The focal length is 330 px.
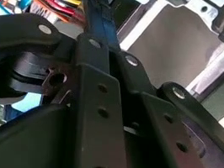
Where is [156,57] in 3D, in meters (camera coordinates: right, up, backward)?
(0.032, 0.020, -0.253)

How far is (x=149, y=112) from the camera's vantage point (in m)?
0.097

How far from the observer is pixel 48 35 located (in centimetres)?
11.4

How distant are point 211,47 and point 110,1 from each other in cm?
6.0

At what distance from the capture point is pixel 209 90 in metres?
0.180

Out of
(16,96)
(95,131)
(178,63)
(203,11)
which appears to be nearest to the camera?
(95,131)

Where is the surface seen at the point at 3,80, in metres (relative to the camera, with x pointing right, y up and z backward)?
(-0.037, 0.001, -0.112)

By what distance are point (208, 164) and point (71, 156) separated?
5.5 centimetres

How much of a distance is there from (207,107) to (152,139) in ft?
0.331

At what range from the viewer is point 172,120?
9.9cm

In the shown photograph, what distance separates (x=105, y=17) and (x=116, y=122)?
0.079 meters

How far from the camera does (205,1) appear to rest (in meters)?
0.159

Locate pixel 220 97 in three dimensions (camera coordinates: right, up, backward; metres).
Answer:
(0.055, -0.007, -0.181)

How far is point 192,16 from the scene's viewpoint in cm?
22.6

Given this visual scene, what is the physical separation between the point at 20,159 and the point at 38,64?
0.049 meters

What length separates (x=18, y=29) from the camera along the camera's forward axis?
103mm

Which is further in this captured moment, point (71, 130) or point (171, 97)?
point (171, 97)

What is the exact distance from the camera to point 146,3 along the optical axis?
0.507 feet

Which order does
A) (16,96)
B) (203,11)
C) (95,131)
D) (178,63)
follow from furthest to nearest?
(178,63)
(203,11)
(16,96)
(95,131)

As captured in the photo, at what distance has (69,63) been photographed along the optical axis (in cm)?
11.6

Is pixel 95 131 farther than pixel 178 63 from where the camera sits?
No

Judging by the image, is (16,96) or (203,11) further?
(203,11)

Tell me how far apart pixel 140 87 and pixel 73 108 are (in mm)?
34
